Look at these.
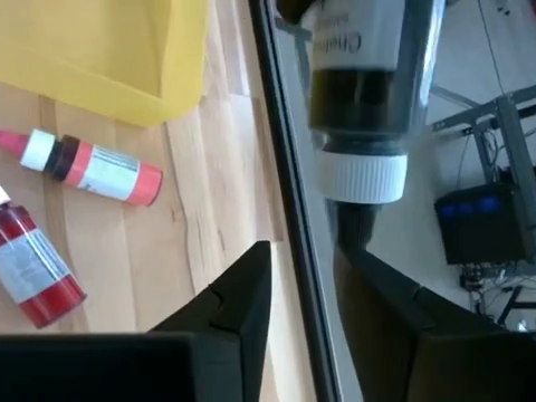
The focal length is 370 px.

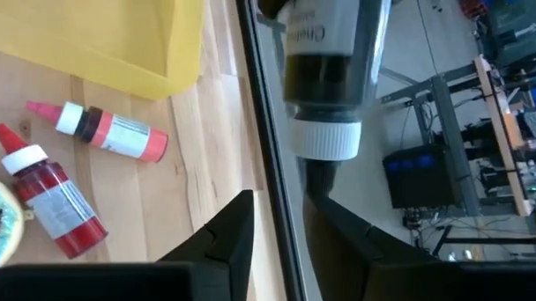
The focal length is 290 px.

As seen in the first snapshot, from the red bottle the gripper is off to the right.
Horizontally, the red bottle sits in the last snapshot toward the left.
